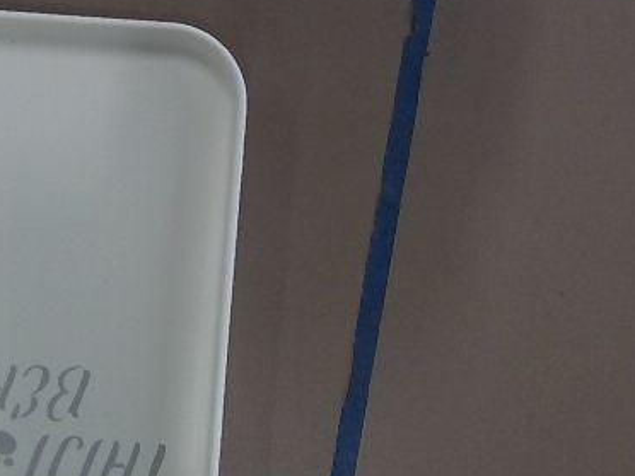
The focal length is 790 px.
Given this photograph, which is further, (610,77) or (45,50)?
(610,77)

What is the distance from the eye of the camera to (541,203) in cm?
35.1

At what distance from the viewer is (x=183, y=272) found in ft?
1.112

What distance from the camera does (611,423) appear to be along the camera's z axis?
14.19 inches

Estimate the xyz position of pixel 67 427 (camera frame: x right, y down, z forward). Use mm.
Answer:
(-109, 82, 339)

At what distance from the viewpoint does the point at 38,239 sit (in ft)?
1.094

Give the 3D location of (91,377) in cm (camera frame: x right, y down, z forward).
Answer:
(-9.8, 6.1, 33.9)

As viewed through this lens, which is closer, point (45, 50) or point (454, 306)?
point (45, 50)

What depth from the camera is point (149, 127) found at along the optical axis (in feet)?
1.095

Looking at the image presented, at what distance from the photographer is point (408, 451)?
35.4 cm

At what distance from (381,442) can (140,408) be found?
105mm

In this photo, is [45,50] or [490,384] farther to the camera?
[490,384]

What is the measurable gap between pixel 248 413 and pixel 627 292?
0.172 m

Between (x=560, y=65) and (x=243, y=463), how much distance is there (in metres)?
0.220

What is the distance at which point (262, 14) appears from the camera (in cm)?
33.6

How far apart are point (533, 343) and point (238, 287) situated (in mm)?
130

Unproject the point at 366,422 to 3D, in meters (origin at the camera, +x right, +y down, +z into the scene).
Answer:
(0.021, 0.080, 0.351)

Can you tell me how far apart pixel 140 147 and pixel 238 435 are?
0.132 meters

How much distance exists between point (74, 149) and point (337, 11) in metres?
0.129

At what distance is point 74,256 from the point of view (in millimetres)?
335

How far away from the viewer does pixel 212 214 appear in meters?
0.338
